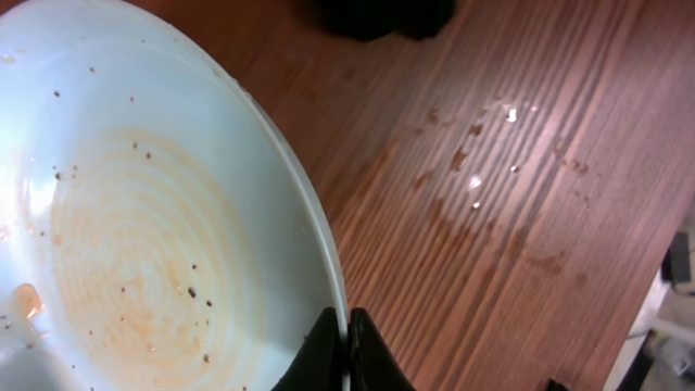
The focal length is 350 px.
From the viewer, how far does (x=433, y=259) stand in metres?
0.272

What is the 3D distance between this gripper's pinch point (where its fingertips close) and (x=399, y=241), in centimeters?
17.5

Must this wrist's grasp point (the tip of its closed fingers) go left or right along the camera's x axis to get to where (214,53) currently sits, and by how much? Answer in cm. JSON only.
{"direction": "left", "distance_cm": 8.5}

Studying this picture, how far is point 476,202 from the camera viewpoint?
0.278 metres

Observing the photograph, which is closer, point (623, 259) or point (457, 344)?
point (457, 344)

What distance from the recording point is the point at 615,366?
320mm

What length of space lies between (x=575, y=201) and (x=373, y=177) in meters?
0.183

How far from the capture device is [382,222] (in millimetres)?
261

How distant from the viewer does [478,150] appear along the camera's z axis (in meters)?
0.277

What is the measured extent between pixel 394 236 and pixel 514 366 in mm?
159

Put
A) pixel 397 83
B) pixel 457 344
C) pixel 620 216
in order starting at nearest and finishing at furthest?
pixel 397 83, pixel 457 344, pixel 620 216

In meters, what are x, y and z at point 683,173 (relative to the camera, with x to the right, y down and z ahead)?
(0.318, -0.020, 0.327)

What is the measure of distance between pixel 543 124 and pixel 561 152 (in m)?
0.030

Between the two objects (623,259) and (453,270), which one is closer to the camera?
(453,270)

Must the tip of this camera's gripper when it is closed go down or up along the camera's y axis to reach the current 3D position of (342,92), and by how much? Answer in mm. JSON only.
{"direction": "up", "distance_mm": 107}

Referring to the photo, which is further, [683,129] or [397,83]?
[683,129]

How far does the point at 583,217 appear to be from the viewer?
0.995 feet

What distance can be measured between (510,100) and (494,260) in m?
0.129

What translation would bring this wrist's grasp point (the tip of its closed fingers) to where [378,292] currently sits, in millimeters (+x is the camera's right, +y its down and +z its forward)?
(26, 39, 168)

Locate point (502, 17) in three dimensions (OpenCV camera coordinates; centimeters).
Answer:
(12.5, -13.9, 27.6)

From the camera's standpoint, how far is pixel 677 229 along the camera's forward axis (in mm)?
329

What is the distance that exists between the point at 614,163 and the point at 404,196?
20.1 cm

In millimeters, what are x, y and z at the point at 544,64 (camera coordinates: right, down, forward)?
(164, -106, 287)

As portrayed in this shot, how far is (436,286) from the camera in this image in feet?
0.898

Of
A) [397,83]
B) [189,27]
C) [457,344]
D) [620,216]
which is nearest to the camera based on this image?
[189,27]

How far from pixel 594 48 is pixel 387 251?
249 mm

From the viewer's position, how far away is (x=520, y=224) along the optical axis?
0.947ft
